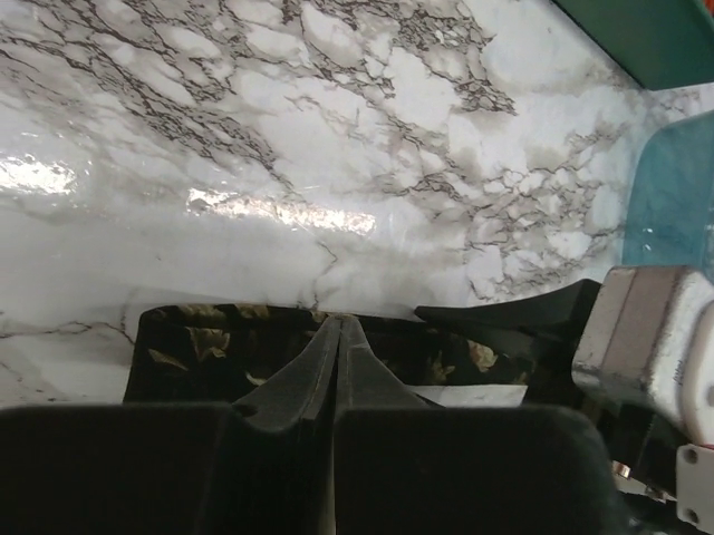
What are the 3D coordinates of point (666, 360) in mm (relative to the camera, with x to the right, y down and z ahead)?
(84, 24, 118)

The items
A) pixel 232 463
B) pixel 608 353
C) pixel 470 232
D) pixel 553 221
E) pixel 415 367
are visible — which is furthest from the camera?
pixel 553 221

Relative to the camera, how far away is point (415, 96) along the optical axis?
26.7cm

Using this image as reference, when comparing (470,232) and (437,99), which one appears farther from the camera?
(470,232)

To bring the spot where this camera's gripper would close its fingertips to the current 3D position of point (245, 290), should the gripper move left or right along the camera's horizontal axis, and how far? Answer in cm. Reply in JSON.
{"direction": "left", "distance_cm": 4.9}

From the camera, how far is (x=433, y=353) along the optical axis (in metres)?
0.286

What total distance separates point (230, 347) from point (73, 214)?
83 mm

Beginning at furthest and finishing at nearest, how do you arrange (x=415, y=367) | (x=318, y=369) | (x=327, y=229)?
(x=415, y=367) > (x=327, y=229) > (x=318, y=369)

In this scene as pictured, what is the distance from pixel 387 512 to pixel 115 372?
18.8 centimetres

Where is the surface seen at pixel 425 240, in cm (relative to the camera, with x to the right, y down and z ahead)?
(4.3, -2.1, 28.4)

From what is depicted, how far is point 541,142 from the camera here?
1.156ft

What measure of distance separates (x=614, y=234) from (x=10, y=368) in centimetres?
49.1

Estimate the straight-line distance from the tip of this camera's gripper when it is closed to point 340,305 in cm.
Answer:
10.0

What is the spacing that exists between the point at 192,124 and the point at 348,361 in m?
0.144

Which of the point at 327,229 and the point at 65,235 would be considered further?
the point at 327,229

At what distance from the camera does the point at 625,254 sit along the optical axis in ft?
1.521

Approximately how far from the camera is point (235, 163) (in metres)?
0.205

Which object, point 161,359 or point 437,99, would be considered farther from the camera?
point 437,99

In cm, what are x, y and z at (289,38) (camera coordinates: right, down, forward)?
(-3.5, -11.6, 21.5)

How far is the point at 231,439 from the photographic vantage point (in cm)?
3.7

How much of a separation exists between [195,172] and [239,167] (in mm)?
20

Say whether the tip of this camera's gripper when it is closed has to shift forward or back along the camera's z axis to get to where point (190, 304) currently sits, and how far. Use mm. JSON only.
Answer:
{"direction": "forward", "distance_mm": 49}

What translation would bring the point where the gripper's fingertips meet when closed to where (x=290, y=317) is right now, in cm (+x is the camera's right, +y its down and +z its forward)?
(-2.9, 0.4, 7.4)

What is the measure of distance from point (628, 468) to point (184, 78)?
24.2 centimetres

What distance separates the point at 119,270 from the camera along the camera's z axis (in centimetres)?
18.0

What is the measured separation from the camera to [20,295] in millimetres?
161

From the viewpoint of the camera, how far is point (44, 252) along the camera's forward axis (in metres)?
0.164
